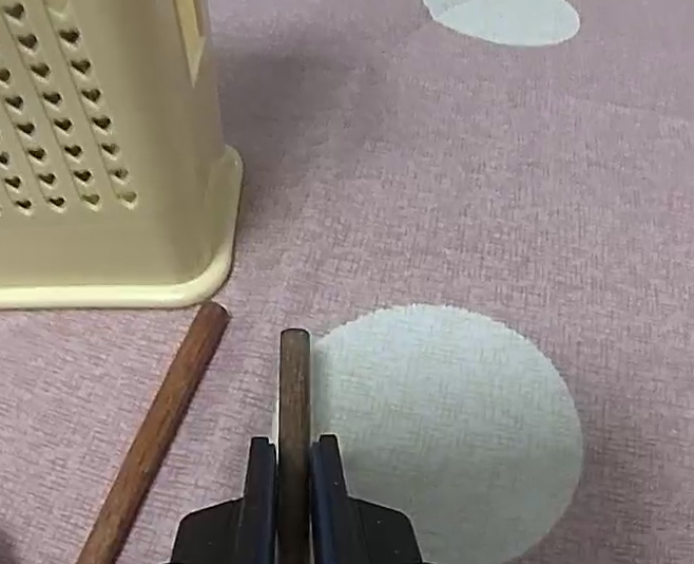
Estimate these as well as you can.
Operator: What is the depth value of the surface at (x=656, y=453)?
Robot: About 13.9 cm.
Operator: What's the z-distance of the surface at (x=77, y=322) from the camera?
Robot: The surface at (x=77, y=322) sits about 16.4 cm away.
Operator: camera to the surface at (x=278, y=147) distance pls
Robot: The depth is 20.7 cm.
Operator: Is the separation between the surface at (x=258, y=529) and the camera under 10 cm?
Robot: Yes
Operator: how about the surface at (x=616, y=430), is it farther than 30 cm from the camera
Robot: No
